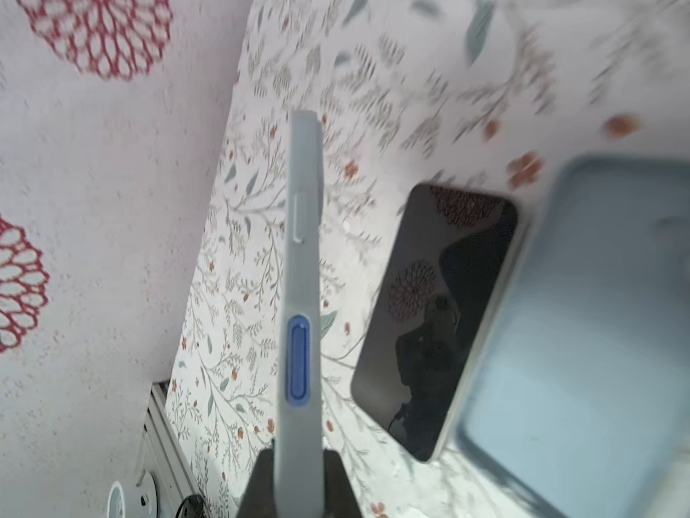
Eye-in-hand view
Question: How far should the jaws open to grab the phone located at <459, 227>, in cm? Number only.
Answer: 6.6

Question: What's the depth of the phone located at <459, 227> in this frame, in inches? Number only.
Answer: 7.9

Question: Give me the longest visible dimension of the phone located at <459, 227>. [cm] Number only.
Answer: 14.4

